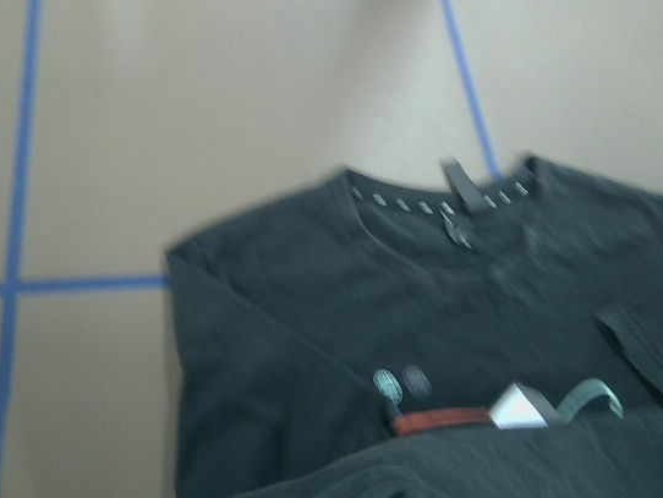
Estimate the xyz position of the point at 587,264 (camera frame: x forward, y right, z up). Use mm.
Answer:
(497, 220, -14)

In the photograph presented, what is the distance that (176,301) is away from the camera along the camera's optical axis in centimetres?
41.5

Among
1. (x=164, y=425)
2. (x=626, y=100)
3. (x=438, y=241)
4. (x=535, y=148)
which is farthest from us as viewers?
(x=626, y=100)

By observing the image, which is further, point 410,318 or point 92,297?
point 410,318

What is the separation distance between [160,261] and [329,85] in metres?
0.23

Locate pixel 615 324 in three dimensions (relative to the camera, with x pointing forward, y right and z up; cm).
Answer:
(47.9, 23.5, -6.3)

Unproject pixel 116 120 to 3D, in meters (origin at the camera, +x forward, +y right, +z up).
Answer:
(0.465, -0.178, 0.106)

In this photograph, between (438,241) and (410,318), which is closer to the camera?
(410,318)

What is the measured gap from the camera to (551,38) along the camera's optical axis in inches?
23.80

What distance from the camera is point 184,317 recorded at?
411 mm

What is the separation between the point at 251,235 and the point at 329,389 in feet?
0.43

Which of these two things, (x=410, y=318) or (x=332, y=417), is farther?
(x=410, y=318)

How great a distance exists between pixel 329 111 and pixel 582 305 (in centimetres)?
27.3

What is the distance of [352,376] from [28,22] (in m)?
0.41

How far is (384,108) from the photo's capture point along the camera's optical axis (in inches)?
20.70

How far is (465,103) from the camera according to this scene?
1.797 ft

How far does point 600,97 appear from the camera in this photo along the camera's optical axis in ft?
1.92

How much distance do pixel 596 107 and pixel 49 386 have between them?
0.55 meters

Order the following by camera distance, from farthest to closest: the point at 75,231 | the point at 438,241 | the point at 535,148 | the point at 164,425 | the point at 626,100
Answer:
the point at 626,100 → the point at 535,148 → the point at 438,241 → the point at 75,231 → the point at 164,425

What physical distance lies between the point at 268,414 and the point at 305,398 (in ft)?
0.09

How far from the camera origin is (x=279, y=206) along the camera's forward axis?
1.508ft

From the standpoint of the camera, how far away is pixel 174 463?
0.38 metres

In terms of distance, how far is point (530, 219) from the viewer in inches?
19.80
